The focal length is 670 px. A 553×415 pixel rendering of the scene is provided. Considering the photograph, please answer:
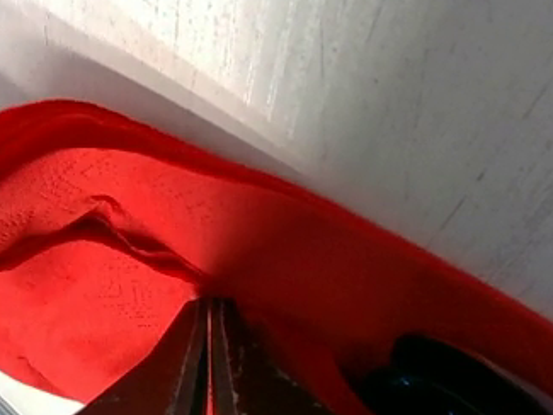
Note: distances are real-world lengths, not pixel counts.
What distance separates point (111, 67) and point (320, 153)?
0.05 m

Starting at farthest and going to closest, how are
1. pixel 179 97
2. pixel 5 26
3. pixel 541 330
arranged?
pixel 5 26, pixel 179 97, pixel 541 330

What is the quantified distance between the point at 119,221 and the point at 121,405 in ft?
0.22

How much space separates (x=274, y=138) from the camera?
10.8cm

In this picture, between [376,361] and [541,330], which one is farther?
[376,361]

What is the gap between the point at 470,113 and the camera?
0.08 meters

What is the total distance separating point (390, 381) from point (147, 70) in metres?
0.07

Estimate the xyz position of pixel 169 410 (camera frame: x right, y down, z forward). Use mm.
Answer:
(-14, 26, 83)

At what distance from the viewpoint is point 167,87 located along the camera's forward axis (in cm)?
11.8

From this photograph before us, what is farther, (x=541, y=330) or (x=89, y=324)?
(x=89, y=324)

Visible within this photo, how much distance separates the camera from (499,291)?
0.10m

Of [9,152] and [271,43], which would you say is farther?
[9,152]

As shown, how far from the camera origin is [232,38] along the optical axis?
0.10m

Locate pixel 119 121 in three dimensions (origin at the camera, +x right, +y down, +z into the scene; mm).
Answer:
(-31, -17, 130)

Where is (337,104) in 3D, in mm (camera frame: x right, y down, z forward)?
(8, -15, 96)

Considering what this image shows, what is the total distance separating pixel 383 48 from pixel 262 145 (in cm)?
3.1

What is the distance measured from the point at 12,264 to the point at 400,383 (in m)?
0.09

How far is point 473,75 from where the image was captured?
3.20 inches

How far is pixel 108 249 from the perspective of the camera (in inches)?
5.74

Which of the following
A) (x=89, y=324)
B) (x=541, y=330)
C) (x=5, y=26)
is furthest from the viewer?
(x=89, y=324)

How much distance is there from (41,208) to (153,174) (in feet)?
0.11

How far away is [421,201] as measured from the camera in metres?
0.10

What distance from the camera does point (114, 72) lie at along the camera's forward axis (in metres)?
0.12
